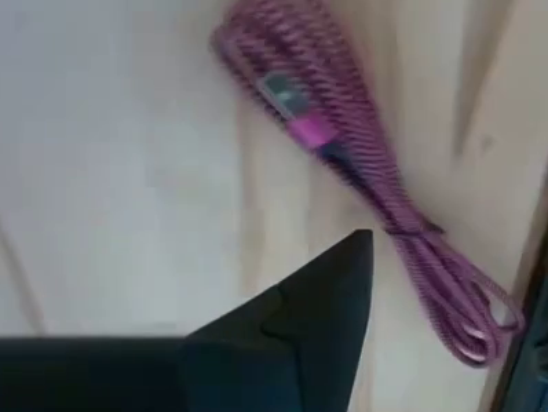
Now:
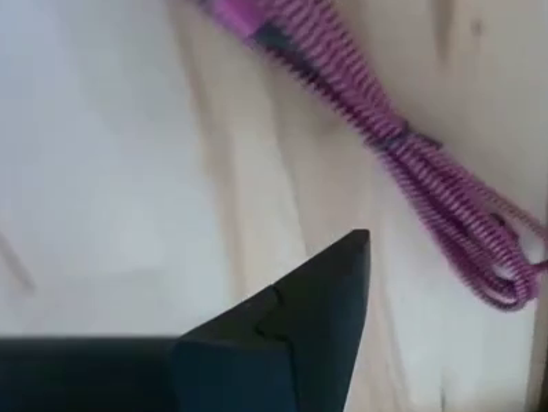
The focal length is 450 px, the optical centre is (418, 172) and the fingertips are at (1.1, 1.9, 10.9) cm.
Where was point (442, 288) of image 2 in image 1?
[421, 348]
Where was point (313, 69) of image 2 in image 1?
[355, 170]
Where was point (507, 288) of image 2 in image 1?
[478, 346]
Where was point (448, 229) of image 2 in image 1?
[436, 296]
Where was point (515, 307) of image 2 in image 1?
[484, 365]
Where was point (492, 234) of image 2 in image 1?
[470, 301]
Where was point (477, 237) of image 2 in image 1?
[458, 302]
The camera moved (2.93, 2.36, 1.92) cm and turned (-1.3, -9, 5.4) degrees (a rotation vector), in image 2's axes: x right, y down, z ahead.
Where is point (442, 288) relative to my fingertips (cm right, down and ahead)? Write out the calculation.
Match in image 1: (421, 348)
Lens distortion: small
With the camera's turn undone = (421, 348) rotated by (1.3, 9, -5.4) degrees = (508, 335)
Parallax in x = 508 - 442 = 66 px
Pixels from centre = 508 - 418 = 90 px
Depth = (focal length * move right - pixels from centre * move ahead) / parallax = (450 * 2.93 - 90 * 1.92) / 66 = (1318.5 - 172.8) / 66 = 1145.7 / 66 = 17.4 cm
Right of the camera = (x - centre x) * depth / focal length = (442 - 418) * 17.4 / 450 = 0.9 cm
Down from the camera = (y - centre y) * depth / focal length = (288 - 172) * 17.4 / 450 = 4.5 cm
From the fingertips = (right, down, depth) - fingertips = (0.9, 4.5, 17.4) - (1.1, 1.9, 10.9) = (-0.2, 2.6, 6.5) cm
Is that point where the fingertips would close? no
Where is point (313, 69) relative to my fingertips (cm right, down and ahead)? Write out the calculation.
Match in image 1: (355, 170)
Lens distortion: small
With the camera's turn undone = (355, 170) rotated by (1.3, 9, -5.4) degrees = (426, 162)
Parallax in x = 426 - 313 = 113 px
Pixels from centre = 426 - 418 = 8 px
Depth = (focal length * move right - pixels from centre * move ahead) / parallax = (450 * 2.93 - 8 * 1.92) / 113 = (1318.5 - 15.36) / 113 = 1303.14 / 113 = 11.5 cm
Right of the camera = (x - centre x) * depth / focal length = (313 - 418) * 11.5 / 450 = -2.7 cm
Down from the camera = (y - centre y) * depth / focal length = (69 - 172) * 11.5 / 450 = -2.6 cm
From the fingertips = (right, down, depth) - fingertips = (-2.7, -2.6, 11.5) - (1.1, 1.9, 10.9) = (-3.8, -4.5, 0.6) cm
Is that point where the fingertips would close? no
